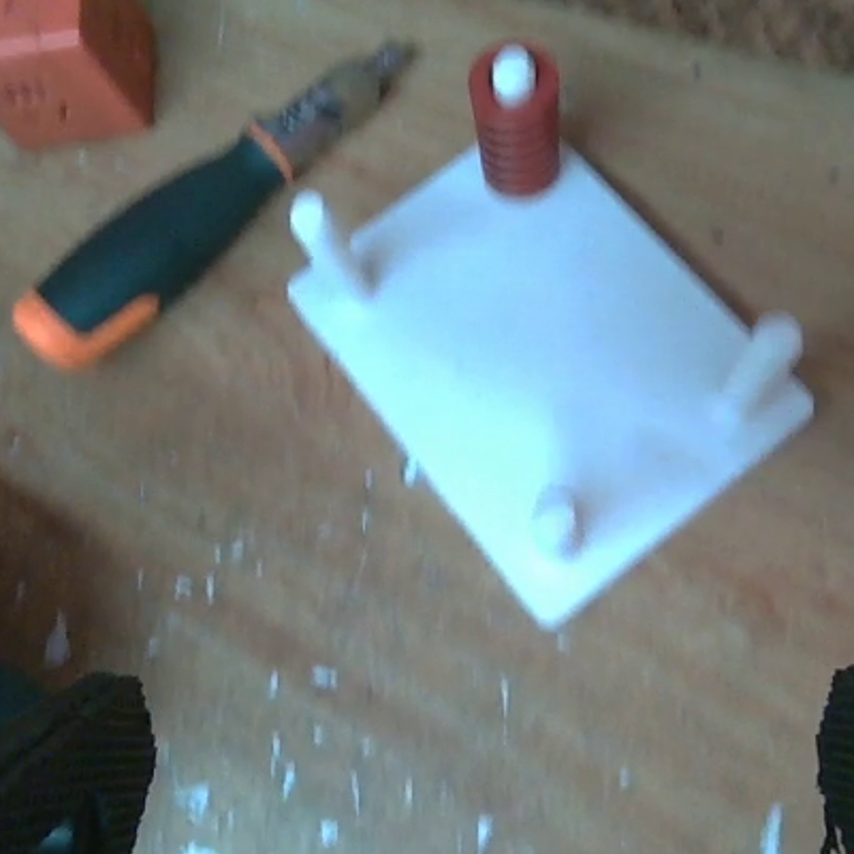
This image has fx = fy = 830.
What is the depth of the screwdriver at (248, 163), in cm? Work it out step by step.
Real size ≈ 17.4 cm
Edge pixels: (38, 353), (368, 55)
Size in pixels = √((368 - 38)² + (353 - 55)²) = 445 px
Depth = focal length × real size / size in pixels = 830 × 17.4 / 445 = 32.5 cm
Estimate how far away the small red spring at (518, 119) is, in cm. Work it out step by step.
Real size ≈ 2.8 cm
Edge pixels: (474, 121), (557, 118)
Size in pixels = √((557 - 474)² + (121 - 118)²) = 83 px
Depth = focal length × real size / size in pixels = 830 × 2.8 / 83 = 28.0 cm
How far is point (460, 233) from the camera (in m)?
0.31
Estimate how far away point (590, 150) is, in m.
0.34
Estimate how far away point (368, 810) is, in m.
0.27
